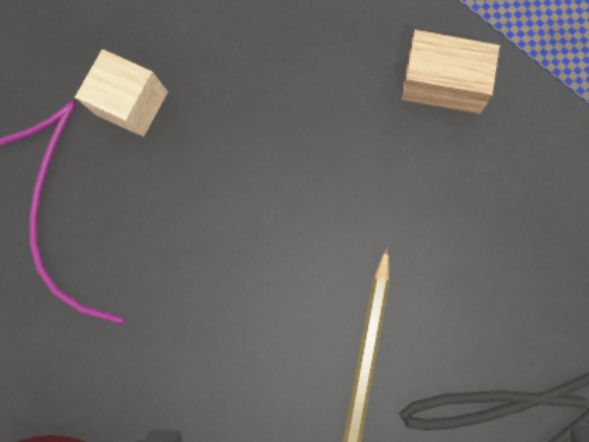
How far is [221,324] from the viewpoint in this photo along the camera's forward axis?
0.395 meters

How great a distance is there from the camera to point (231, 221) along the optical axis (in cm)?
40.5

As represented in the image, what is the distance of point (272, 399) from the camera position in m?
0.385

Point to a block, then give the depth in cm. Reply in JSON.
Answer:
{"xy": [450, 72], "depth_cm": 37.2}

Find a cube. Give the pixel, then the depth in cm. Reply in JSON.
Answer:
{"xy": [123, 93], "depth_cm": 38.9}

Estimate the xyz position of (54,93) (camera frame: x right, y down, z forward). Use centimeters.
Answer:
(-15.6, -8.3, 43.0)

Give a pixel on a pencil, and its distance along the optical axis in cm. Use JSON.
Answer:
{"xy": [364, 368], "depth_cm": 37.3}

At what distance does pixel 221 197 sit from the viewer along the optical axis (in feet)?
1.340

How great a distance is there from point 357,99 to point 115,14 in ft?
0.566

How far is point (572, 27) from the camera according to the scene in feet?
3.566

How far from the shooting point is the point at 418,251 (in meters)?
0.392

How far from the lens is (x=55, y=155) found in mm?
422

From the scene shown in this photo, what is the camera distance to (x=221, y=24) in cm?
42.9

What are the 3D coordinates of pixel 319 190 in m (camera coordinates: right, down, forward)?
(0.017, -0.019, 0.404)
